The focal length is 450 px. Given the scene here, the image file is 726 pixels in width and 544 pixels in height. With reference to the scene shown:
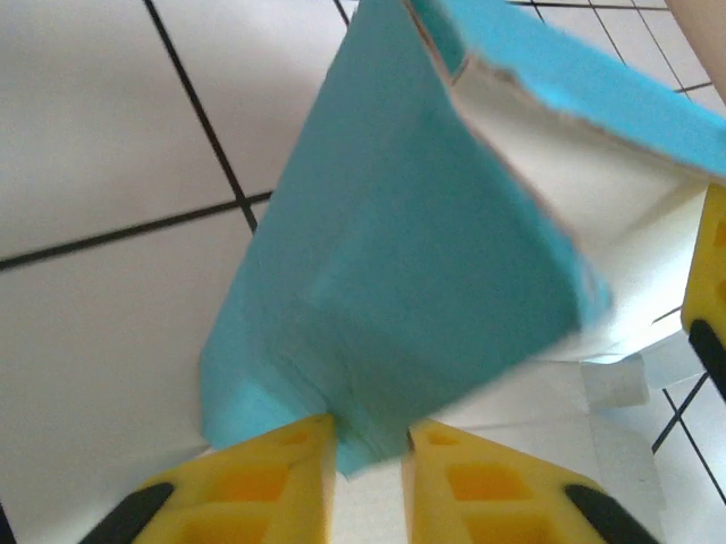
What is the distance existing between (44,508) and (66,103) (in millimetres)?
128

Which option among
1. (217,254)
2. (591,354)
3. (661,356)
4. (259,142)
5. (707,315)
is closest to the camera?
(707,315)

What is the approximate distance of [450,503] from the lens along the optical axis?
0.196 feet

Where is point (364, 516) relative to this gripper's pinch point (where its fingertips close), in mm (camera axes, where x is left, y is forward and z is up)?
(0, 66, -52)

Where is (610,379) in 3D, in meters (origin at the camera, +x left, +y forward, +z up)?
(-0.141, 0.252, -0.059)

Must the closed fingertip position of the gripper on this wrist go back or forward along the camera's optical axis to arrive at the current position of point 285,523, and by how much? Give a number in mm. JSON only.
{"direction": "back", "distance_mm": 38}

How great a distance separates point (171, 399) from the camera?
0.142 m

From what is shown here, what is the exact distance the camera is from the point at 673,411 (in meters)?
0.271

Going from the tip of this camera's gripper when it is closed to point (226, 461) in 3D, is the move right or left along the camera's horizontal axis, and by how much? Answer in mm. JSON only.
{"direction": "left", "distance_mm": 23}

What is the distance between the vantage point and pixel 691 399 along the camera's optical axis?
28.4 cm

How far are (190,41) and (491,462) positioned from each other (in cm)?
19.6

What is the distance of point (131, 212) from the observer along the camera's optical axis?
0.504ft

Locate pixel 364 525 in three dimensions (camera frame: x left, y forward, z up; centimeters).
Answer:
(-0.1, 15.8, -8.9)

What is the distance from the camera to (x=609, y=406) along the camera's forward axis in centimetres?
24.4

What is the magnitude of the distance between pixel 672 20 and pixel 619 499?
1.783ft

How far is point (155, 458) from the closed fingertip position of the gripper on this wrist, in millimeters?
78

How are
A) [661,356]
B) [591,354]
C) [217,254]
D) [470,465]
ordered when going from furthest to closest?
[661,356]
[591,354]
[217,254]
[470,465]

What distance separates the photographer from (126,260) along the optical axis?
0.486ft

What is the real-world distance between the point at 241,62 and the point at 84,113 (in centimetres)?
7.0

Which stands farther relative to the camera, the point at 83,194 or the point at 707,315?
the point at 83,194

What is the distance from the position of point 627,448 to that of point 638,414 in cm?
2.4

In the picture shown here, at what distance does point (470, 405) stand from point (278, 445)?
0.456 ft

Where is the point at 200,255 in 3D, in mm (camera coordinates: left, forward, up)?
(58, 161, 7)

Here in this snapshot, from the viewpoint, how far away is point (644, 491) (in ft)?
0.774

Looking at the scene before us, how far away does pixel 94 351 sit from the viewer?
0.445ft

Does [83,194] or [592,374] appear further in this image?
[592,374]

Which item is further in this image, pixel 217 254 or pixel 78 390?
pixel 217 254
